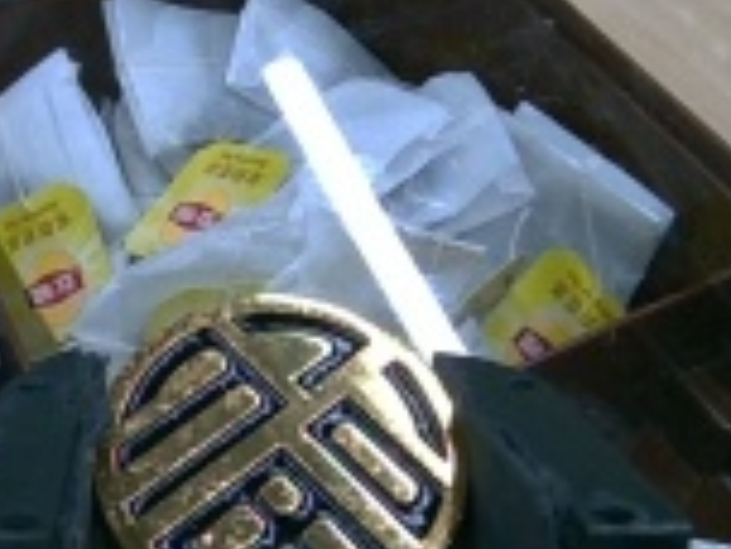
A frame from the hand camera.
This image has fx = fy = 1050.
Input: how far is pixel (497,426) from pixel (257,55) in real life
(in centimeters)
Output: 16.1cm.
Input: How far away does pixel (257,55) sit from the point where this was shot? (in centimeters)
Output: 23.3cm.
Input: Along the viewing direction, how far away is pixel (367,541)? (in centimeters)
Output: 8.4cm.
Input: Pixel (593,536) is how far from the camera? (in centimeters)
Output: 7.2cm.
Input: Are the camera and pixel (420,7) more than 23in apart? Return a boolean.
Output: False
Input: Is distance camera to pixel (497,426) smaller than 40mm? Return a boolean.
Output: False
